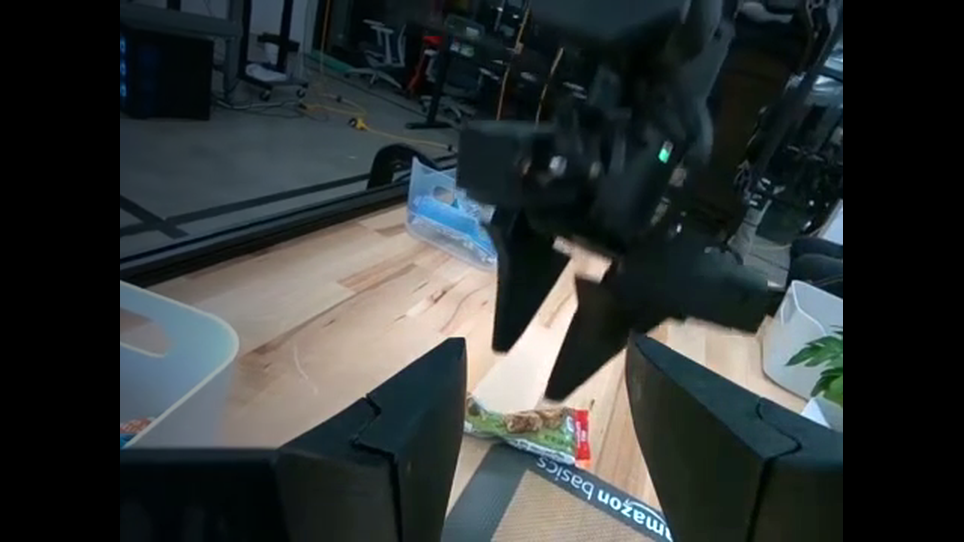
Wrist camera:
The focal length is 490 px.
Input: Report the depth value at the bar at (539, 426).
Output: 0.308 metres.
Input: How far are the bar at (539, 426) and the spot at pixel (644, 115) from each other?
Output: 0.199 metres.
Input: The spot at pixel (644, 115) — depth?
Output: 0.203 metres.
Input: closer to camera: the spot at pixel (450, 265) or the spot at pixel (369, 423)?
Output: The spot at pixel (369, 423).
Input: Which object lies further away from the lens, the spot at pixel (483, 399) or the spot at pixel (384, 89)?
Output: The spot at pixel (384, 89).
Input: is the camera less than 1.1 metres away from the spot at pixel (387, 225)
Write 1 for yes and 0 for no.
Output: 1
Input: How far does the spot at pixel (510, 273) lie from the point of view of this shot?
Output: 0.279 metres.
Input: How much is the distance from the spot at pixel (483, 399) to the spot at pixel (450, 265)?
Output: 0.204 metres.
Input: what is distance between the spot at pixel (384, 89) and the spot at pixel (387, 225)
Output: 5.158 metres.
